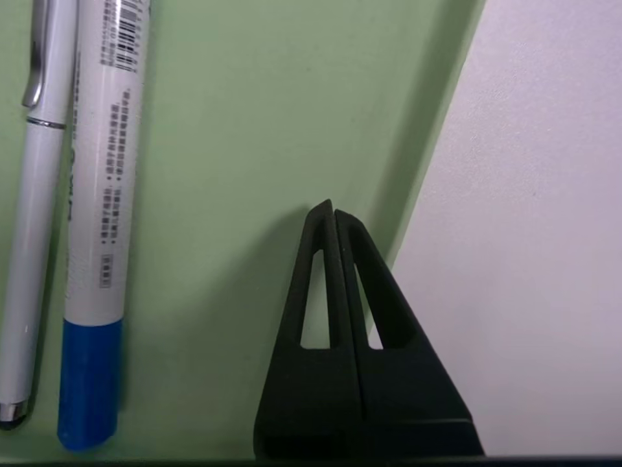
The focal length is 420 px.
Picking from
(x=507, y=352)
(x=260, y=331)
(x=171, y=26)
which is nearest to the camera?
(x=171, y=26)

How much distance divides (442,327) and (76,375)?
117mm

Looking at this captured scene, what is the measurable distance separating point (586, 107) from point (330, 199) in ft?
0.304

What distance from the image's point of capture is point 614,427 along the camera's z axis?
17.2 centimetres

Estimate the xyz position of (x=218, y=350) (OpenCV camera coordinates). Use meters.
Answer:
(-0.030, 0.038, 0.133)

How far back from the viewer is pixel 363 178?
131mm

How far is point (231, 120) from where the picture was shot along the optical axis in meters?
0.121

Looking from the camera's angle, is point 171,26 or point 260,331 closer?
point 171,26

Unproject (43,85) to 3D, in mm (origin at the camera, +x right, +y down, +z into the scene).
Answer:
(-70, -39, 107)

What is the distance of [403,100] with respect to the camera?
12.8 centimetres

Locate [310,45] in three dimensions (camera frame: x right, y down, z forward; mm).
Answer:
(0, -54, 120)

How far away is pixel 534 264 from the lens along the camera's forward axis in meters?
0.150

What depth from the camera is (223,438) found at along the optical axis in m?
0.139

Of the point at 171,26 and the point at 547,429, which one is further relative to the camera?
the point at 547,429

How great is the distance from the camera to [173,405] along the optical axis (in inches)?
5.28

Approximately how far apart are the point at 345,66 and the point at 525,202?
77 mm

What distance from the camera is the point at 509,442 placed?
16.4 cm

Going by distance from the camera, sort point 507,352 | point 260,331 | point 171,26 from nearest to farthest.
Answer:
1. point 171,26
2. point 260,331
3. point 507,352

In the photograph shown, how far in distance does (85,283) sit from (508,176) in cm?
13.5

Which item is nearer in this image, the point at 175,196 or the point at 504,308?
the point at 175,196

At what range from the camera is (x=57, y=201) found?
4.62 inches

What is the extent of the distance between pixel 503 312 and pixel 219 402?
104 millimetres

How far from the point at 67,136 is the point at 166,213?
3.4 centimetres
